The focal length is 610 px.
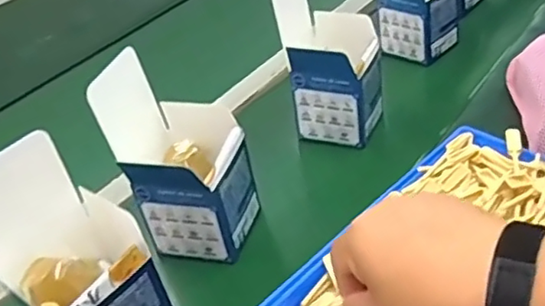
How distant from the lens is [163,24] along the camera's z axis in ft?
4.873

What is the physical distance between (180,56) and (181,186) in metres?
1.041

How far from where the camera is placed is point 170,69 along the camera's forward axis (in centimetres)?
151.9

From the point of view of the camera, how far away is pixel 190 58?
1528 mm

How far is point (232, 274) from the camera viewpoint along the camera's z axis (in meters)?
0.611

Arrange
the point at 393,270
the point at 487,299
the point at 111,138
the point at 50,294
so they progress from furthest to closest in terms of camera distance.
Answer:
1. the point at 111,138
2. the point at 50,294
3. the point at 393,270
4. the point at 487,299

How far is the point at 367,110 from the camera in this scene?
0.677 m

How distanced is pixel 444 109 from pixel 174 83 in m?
0.820

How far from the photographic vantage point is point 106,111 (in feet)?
1.698

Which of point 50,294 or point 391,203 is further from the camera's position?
point 50,294

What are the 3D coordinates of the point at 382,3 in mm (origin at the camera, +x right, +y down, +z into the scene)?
(146, -199, 804)

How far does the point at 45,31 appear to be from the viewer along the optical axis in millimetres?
1045

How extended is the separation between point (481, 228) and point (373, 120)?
1.263 feet

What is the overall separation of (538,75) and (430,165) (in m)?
0.189

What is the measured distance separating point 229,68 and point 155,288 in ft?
3.673

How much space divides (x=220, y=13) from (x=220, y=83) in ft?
0.566

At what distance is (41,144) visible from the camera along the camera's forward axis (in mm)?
463

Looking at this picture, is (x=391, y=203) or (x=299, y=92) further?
(x=299, y=92)

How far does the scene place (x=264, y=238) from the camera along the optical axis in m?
0.620

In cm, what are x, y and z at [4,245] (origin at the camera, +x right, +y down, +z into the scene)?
(-19.5, 6.8, 46.7)

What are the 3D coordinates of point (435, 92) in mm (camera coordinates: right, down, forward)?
(240, -90, 880)

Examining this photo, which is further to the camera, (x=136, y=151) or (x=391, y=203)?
(x=136, y=151)

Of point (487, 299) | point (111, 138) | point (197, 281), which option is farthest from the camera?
point (197, 281)
